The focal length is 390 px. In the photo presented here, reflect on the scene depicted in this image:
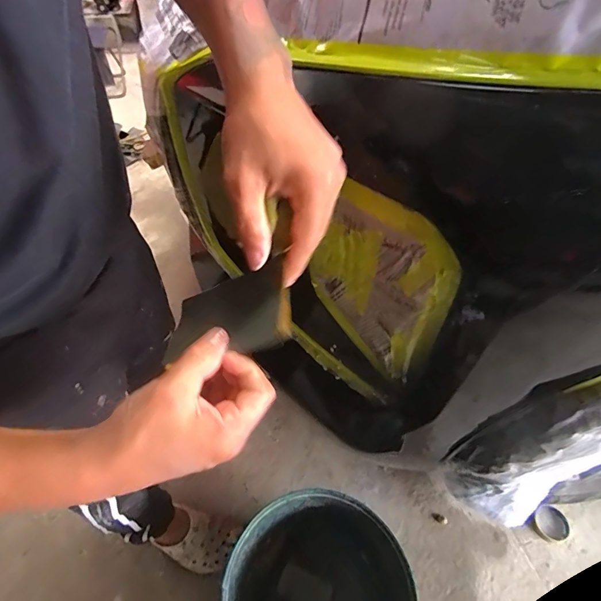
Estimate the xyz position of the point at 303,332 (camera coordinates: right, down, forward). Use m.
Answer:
(0.004, 0.044, 0.549)

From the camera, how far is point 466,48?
0.304 metres

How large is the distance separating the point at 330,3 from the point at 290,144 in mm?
200

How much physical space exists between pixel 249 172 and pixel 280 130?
0.033 meters

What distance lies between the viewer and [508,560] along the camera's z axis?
0.924m

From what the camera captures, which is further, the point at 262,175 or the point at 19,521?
the point at 19,521

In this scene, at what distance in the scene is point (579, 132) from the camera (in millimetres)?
296

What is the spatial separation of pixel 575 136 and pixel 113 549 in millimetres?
1134

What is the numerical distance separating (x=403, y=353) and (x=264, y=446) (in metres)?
0.762

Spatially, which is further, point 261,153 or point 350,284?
point 350,284

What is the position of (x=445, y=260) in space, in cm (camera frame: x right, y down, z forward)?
(12.1, -3.3, 32.8)

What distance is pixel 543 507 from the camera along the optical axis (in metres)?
0.977

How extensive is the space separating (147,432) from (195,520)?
0.792m

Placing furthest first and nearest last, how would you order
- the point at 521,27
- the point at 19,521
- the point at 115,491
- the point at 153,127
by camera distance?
1. the point at 19,521
2. the point at 153,127
3. the point at 521,27
4. the point at 115,491

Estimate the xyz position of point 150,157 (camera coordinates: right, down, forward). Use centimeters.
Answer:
(-22.3, -21.4, 58.9)

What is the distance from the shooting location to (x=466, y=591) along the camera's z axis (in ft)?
2.901

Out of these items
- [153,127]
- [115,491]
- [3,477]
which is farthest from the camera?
[153,127]

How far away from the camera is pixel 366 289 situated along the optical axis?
411 millimetres

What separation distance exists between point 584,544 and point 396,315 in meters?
0.974

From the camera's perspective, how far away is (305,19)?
370 millimetres

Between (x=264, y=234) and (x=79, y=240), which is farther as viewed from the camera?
(x=79, y=240)

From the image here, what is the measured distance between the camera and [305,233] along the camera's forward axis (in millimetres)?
276

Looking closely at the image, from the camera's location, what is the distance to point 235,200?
0.264 metres
